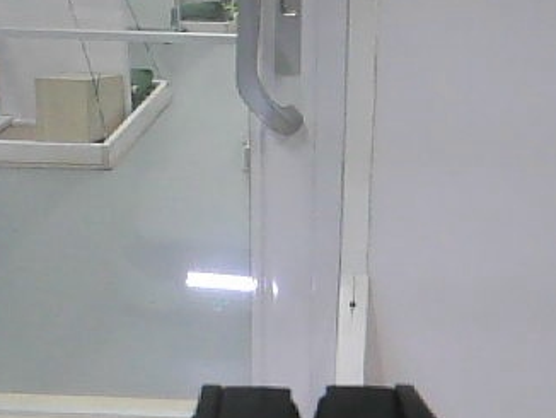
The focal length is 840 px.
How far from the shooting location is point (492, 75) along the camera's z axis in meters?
0.919

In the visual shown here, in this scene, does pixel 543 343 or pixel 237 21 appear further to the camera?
pixel 543 343

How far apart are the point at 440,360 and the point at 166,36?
19.90 inches

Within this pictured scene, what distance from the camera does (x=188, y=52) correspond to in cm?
94.6

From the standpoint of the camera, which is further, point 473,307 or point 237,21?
point 473,307

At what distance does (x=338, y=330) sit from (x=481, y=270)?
18.4 centimetres

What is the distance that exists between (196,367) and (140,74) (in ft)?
1.249

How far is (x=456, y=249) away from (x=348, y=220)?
131 millimetres

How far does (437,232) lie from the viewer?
3.235ft

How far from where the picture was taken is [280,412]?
10.2 cm

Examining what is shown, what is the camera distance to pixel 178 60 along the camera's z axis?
95.1 centimetres

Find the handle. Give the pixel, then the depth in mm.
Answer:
(251, 11), 876 mm

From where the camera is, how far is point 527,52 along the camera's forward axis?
90.7 centimetres

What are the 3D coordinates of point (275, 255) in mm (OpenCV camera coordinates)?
(-3, 55, 1004)

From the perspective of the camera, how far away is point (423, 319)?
102.4 cm

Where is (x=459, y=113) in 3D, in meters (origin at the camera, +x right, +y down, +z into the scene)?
(0.202, -0.106, 0.939)

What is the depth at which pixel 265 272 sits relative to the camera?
1013 mm
